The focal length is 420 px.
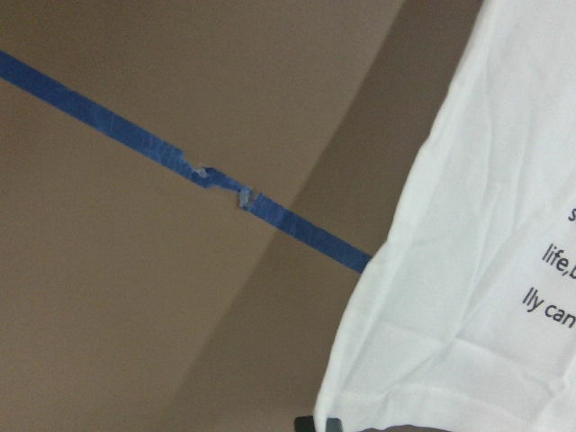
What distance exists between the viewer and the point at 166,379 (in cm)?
20.4

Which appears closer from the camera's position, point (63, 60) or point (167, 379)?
point (63, 60)

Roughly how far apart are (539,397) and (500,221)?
101 mm

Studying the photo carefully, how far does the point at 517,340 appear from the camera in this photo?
212mm

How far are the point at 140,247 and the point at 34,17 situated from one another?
0.104 m

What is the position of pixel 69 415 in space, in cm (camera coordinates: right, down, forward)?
(-10.6, 9.6, 20.3)

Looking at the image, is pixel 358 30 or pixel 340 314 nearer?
pixel 358 30

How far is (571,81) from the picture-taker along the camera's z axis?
0.626 ft

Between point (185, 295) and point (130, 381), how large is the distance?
0.051 metres

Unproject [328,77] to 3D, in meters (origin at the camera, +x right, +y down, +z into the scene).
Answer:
(0.018, -0.062, 0.183)

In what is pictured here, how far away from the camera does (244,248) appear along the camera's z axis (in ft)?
0.639

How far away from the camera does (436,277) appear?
0.633ft

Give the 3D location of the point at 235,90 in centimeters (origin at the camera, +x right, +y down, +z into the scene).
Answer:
(-2.3, -5.5, 18.1)

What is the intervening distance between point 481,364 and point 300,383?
0.092 metres

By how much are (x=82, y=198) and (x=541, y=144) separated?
211 mm

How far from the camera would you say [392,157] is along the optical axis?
7.58 inches

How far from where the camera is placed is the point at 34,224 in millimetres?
184

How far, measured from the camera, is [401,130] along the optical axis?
191 mm

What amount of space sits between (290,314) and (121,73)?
0.431 ft

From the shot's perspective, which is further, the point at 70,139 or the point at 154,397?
the point at 154,397

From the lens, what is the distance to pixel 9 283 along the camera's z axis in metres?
0.188
